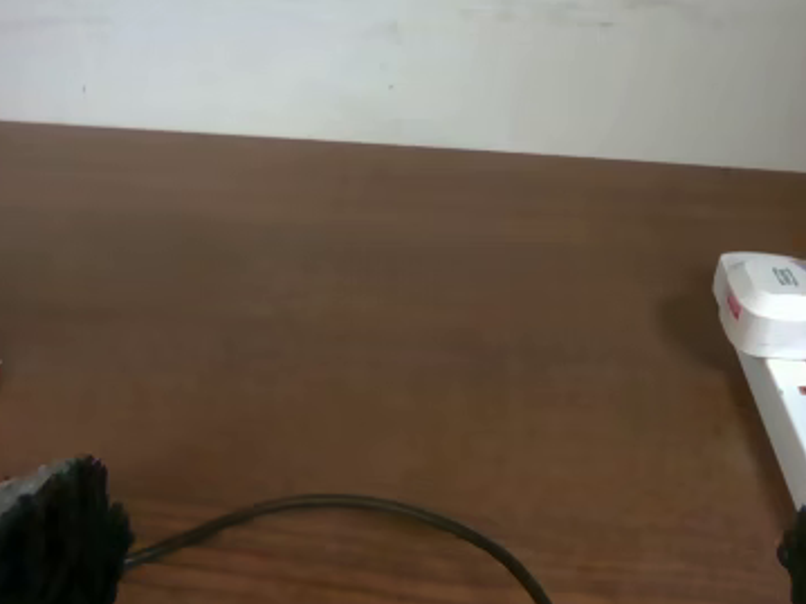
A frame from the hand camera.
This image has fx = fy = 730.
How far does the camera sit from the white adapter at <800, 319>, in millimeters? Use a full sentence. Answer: The estimated depth of the white adapter at <800, 319> from the camera is 345 mm.
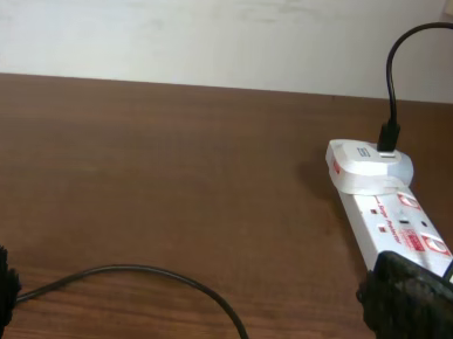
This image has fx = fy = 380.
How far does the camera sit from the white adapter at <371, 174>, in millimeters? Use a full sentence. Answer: The estimated depth of the white adapter at <371, 174> from the camera is 344 mm.
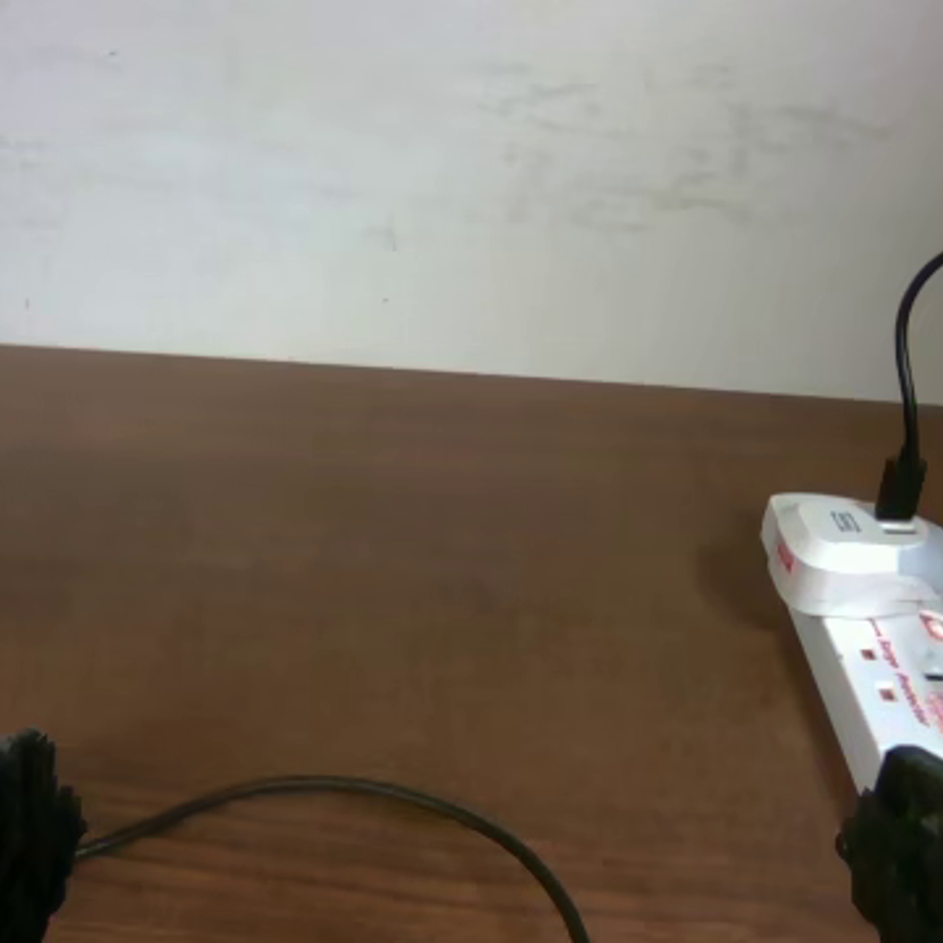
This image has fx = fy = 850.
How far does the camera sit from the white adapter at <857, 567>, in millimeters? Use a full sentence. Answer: The estimated depth of the white adapter from the camera is 345 mm.
